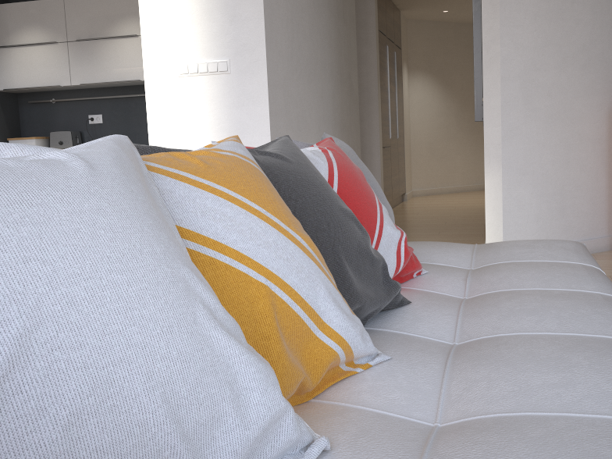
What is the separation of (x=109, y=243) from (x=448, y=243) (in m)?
1.95

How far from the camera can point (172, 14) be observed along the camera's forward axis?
3.96m

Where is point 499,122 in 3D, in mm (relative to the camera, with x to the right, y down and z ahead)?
(1170, -648, 4125)

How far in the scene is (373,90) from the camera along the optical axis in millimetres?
7275

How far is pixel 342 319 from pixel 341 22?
16.1ft

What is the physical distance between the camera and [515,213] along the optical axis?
4.24 meters

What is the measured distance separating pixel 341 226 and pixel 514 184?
307 cm

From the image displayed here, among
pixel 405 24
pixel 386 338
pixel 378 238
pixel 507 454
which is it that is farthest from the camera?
pixel 405 24

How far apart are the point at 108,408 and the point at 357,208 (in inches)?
46.1

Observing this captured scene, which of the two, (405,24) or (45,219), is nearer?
(45,219)

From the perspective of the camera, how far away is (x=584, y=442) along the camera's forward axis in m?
0.84

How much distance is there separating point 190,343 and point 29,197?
0.68 ft

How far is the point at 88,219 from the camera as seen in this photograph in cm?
69

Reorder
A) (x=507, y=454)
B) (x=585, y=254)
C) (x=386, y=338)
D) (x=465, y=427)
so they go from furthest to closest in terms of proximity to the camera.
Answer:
(x=585, y=254) > (x=386, y=338) > (x=465, y=427) > (x=507, y=454)

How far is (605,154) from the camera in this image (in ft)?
15.1

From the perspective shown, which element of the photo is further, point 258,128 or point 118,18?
point 118,18

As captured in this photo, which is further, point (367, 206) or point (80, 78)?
point (80, 78)

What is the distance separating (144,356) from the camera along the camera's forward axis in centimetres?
65

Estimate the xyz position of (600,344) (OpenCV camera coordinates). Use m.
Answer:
(0.54, 0.21, 1.25)

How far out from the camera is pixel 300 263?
1.06 meters

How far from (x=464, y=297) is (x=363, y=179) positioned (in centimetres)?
41

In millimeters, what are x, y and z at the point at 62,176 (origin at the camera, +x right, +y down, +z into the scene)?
(-252, -56, 732)

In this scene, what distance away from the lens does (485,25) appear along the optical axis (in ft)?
13.6
